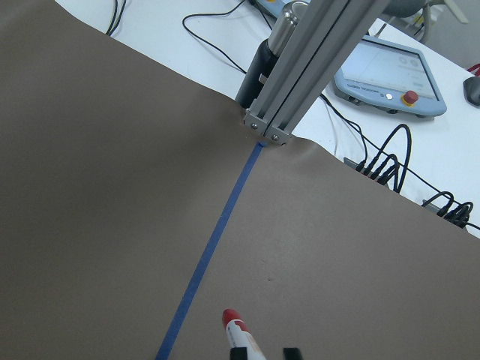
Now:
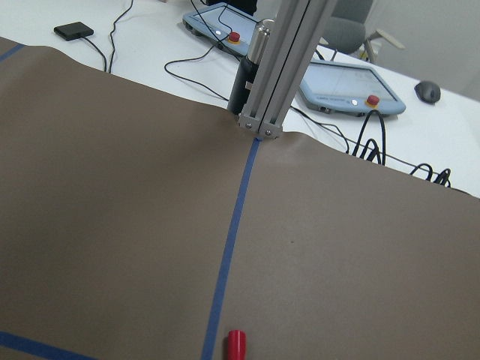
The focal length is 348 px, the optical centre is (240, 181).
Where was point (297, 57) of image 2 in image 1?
[325, 59]
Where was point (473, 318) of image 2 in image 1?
out of view
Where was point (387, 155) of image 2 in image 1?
[408, 170]
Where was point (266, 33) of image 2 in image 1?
[293, 22]
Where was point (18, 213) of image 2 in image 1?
out of view
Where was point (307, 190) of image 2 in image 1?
[302, 217]
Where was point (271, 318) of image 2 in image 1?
out of view
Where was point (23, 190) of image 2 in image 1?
out of view
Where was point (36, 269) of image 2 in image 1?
out of view
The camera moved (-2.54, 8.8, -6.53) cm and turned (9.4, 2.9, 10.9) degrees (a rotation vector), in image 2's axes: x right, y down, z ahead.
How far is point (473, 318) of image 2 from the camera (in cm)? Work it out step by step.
In image 1: out of view, so can't triangulate
Estimated depth ≈ 41.0 cm
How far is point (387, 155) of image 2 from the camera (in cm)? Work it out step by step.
In image 1: (408, 170)
Lens distortion: small
Without the rotation = (408, 170) rotated by (-9.4, -2.9, -10.9) degrees = (387, 197)
Parallax in y = 197 − 155 = 42 px
Pixels from centre = 197 − 181 = 16 px
Depth = (focal length × move down − pixels from centre × move ahead) / parallax = (348 × 8.8 − 16 × (-6.53)) / 42 = (3062.4 − (-104.48)) / 42 = 3166.88 / 42 = 75.4 cm
